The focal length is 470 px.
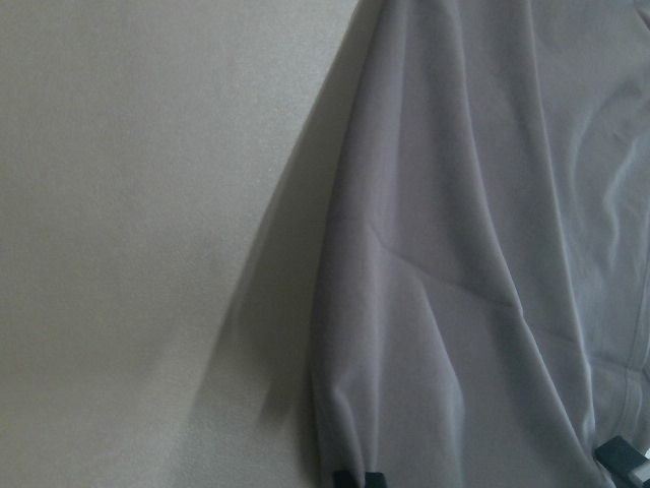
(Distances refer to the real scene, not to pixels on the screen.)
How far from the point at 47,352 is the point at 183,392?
4.7 centimetres

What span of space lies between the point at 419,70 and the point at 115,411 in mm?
198

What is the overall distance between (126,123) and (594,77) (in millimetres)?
312

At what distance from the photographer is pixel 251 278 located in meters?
0.18

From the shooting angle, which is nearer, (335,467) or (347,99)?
(335,467)

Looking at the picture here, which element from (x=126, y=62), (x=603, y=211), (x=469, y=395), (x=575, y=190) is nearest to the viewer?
(x=126, y=62)

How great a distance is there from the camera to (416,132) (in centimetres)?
23.1

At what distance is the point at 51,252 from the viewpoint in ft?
0.48

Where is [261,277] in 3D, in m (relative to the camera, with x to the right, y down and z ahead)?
(-0.025, 0.012, 0.187)

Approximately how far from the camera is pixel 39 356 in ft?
0.48

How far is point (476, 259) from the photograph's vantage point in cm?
24.7

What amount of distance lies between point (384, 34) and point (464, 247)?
0.11 metres

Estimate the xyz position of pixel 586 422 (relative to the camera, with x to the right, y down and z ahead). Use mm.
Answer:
(170, 114, 306)

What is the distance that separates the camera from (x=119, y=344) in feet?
0.52

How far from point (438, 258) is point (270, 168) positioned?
0.326 ft

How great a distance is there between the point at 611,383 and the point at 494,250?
172mm

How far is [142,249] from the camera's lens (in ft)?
0.53

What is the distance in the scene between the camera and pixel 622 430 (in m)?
0.34

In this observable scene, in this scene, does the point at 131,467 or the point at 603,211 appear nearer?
the point at 131,467

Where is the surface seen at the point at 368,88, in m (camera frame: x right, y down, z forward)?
(0.019, -0.071, 0.213)

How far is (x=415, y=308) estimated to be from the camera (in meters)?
0.23

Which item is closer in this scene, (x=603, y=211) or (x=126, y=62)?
(x=126, y=62)

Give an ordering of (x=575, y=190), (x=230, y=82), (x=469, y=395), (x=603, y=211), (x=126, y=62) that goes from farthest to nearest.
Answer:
1. (x=603, y=211)
2. (x=575, y=190)
3. (x=469, y=395)
4. (x=230, y=82)
5. (x=126, y=62)
